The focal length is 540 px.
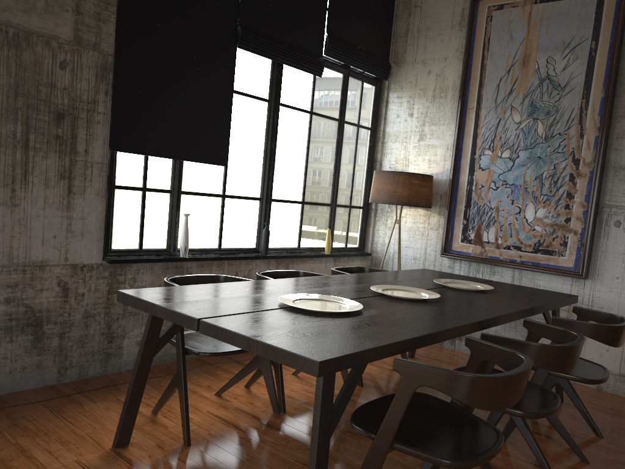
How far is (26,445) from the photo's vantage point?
3.30 m

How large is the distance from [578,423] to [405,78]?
14.9ft

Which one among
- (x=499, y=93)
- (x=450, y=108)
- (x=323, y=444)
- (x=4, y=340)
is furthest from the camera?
(x=450, y=108)

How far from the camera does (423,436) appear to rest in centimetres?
258

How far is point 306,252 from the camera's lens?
6.44 metres

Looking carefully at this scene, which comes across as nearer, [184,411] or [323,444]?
[323,444]

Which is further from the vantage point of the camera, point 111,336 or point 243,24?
point 243,24

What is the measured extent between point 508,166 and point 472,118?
2.41 feet

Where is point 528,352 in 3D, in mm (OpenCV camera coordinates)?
(1187, 550, 2975)

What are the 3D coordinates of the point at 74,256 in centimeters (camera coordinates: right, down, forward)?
(-188, 4, 427)

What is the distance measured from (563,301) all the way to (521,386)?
2512 mm

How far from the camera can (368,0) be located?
21.7 feet

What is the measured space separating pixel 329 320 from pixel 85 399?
224 centimetres

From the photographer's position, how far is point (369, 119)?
708 cm

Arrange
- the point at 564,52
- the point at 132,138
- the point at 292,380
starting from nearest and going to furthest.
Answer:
the point at 132,138 → the point at 292,380 → the point at 564,52

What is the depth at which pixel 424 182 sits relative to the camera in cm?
626

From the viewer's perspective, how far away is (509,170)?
6.04 m

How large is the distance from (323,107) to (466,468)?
15.8 feet

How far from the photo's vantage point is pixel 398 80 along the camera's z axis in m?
7.05

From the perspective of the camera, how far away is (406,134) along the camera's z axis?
22.9ft

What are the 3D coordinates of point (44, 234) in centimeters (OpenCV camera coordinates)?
(-202, -13, 408)

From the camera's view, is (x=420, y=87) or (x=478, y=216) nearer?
(x=478, y=216)

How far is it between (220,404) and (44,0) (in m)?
3.23
